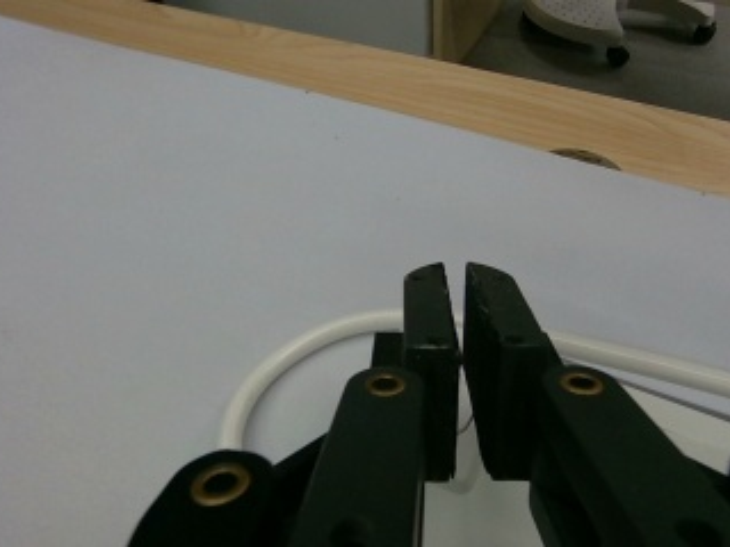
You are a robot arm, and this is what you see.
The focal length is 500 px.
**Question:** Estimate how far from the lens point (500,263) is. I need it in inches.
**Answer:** 7.3

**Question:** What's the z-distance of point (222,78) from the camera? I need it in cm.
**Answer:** 29.0

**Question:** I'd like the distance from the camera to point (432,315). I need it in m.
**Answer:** 0.086

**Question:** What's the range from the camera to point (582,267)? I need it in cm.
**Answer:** 18.0

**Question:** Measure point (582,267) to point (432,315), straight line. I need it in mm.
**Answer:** 118

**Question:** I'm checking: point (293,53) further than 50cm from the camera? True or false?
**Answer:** false

